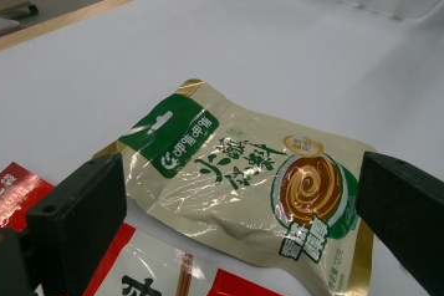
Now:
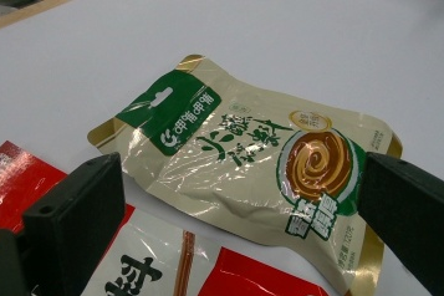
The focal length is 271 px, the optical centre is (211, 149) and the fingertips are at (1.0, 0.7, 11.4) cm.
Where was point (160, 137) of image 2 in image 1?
[160, 160]
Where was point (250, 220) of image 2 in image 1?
[246, 242]
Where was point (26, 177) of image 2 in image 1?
[31, 197]
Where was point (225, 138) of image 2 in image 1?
[222, 162]
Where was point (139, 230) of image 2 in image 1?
[140, 251]
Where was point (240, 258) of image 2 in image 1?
[236, 279]
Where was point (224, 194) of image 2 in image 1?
[221, 216]
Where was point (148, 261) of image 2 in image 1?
[148, 282]
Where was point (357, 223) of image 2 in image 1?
[346, 246]
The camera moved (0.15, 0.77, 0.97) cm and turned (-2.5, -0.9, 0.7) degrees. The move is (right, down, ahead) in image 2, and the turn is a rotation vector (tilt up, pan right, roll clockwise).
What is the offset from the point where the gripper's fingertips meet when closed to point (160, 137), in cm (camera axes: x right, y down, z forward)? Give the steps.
Same point in image 1: (160, 160)
Lens distortion: small
With the camera's turn undone = (160, 160) rotated by (2.5, 0.9, -0.7) degrees = (165, 149)
Shift in y = 149 - 137 = 12 px
Pixels from centre = 149 - 149 = 0 px
Depth = (focal length * move down - pixels from centre * move ahead) / shift = (271 * 0.77 - 0 * 0.97) / 12 = (208.67 - 0) / 12 = 208.67 / 12 = 17.4 cm
Right of the camera = (x - centre x) * depth / focal length = (160 - 211) * 17.4 / 271 = -3.3 cm
Down from the camera = (y - centre y) * depth / focal length = (137 - 149) * 17.4 / 271 = -0.8 cm
Offset = (right, down, depth) - fingertips = (-3.3, -0.8, 17.4) - (1.0, 0.7, 11.4) = (-4.3, -1.5, 6.0) cm
Between the fingers? no
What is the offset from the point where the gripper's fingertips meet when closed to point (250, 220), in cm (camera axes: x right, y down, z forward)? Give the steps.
Same point in image 1: (246, 242)
Lens distortion: small
With the camera's turn undone = (246, 242) rotated by (2.5, 0.9, -0.7) degrees = (251, 229)
Shift in y = 229 - 220 = 9 px, too small to triangulate
Depth by eye ≈ 14.9 cm
Right of the camera = (x - centre x) * depth / focal length = (250 - 211) * 14.9 / 271 = 2.1 cm
Down from the camera = (y - centre y) * depth / focal length = (220 - 149) * 14.9 / 271 = 3.9 cm
Offset = (right, down, depth) - fingertips = (2.1, 3.9, 14.9) - (1.0, 0.7, 11.4) = (1.1, 3.2, 3.5) cm
Between the fingers? no
